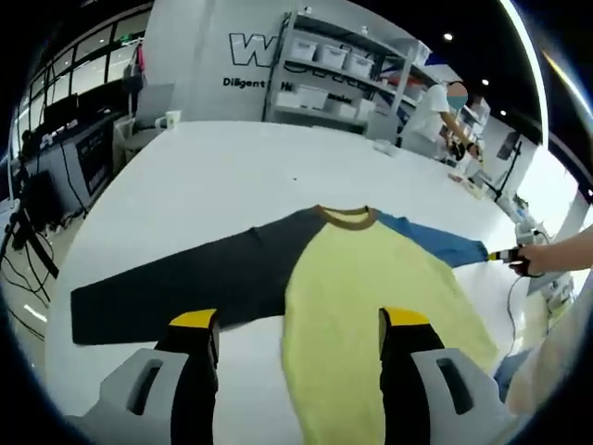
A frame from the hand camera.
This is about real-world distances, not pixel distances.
measured distance the spot at pixel (183, 304) to the spot at pixel (283, 154) - 503mm
depth margin the spot at pixel (273, 88) over the spot at pixel (328, 353) - 1745mm
the spot at pixel (283, 154) camera depth - 578mm
the spot at pixel (183, 304) depth - 185mm
depth to the spot at pixel (180, 162) - 430mm
the spot at pixel (395, 71) camera distance - 2062mm
